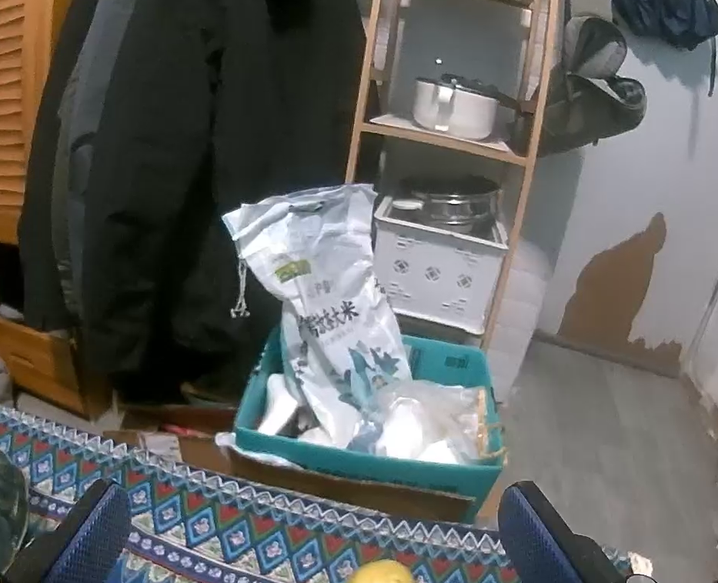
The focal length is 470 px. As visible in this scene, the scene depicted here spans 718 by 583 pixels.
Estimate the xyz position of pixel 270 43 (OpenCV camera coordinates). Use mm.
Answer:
(-124, -382, 645)

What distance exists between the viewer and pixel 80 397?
89.9cm

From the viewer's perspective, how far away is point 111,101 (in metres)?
0.550

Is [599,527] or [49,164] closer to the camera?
[49,164]

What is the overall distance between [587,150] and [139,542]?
1548 mm

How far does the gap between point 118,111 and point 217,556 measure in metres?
0.558

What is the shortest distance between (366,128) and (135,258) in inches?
16.33

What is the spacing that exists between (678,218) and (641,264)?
0.733 ft

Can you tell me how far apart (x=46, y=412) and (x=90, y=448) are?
2.170 feet

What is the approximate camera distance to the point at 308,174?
28.72 inches

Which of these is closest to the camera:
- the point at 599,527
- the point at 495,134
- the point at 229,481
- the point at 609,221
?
the point at 229,481

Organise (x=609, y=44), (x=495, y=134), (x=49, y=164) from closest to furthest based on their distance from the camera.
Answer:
(x=49, y=164) → (x=609, y=44) → (x=495, y=134)

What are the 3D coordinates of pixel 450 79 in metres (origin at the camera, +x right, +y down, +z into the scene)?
(0.161, -0.367, 0.752)

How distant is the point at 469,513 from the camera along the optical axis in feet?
1.913

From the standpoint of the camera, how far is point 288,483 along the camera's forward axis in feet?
1.887

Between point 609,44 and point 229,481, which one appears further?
point 609,44

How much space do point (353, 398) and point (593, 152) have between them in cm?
122.4

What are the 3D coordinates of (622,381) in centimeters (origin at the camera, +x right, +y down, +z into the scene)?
(95.1, 28.6, 149.1)

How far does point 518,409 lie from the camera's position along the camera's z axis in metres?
1.280

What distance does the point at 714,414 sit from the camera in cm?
132.3

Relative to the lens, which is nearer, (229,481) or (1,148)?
(229,481)

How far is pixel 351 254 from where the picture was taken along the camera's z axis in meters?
0.689

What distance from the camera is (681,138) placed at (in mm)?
1272
